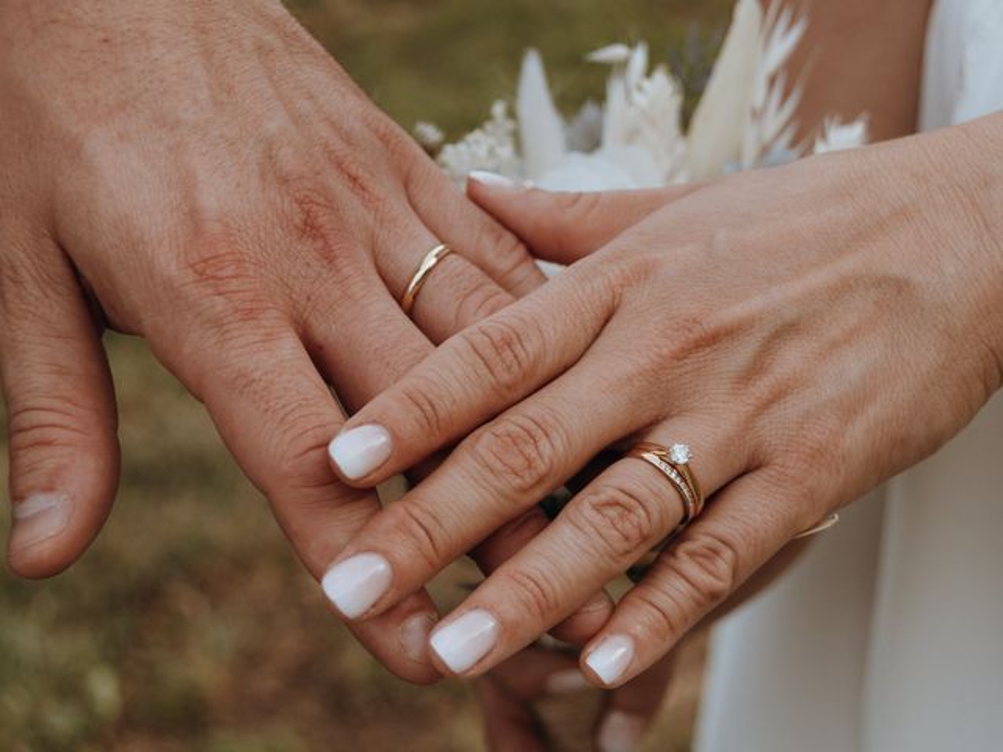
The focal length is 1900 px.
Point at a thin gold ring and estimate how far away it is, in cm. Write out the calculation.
Pixel: (676, 477)
Edge pixels: (657, 444), (695, 519)
Size in pixels = √((695 - 657)² + (519 - 444)²) = 84 px
True size ≈ 1.8 cm
Depth = focal length × true size / size in pixels = 1900 × 1.8 / 84 = 40.7 cm
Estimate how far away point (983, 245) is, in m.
0.421
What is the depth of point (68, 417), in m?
0.420
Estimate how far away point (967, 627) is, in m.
0.485
